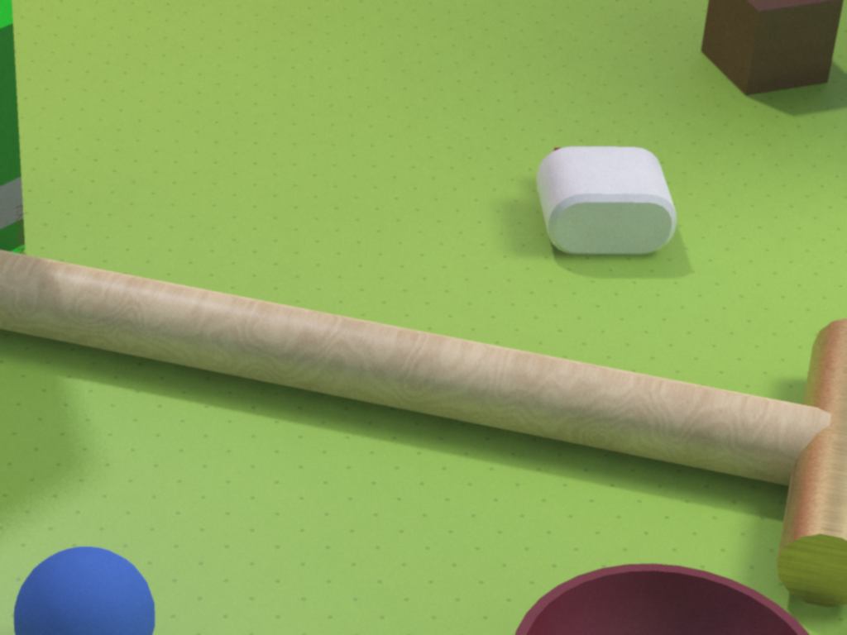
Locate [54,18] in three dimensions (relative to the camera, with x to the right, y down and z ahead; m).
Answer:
(-0.150, -0.121, 0.882)

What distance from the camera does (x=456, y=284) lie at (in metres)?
0.74

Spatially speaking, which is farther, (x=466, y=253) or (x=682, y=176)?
(x=682, y=176)

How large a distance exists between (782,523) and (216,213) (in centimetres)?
23.8

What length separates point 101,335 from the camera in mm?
688

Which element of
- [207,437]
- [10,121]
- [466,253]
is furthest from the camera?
[466,253]

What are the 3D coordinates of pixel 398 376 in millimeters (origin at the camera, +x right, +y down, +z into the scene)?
(-8, 18, 670)

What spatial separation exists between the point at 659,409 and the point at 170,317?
0.509ft

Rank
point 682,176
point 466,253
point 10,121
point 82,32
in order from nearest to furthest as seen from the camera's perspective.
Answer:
point 10,121 < point 466,253 < point 682,176 < point 82,32

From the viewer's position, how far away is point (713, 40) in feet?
2.89

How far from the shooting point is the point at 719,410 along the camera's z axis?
65.6 centimetres

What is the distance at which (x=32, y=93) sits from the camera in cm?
83.2

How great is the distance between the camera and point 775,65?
33.94 inches

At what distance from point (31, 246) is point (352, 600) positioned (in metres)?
0.20

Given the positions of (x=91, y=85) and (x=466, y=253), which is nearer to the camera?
(x=466, y=253)

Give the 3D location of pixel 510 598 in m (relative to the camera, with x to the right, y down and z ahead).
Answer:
(0.025, 0.080, 0.619)

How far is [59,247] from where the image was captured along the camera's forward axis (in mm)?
749

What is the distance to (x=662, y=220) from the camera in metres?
0.76

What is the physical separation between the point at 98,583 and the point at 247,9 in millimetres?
390

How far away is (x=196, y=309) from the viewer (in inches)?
26.86

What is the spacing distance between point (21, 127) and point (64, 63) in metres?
0.05

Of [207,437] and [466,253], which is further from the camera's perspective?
[466,253]

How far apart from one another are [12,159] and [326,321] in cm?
12.6
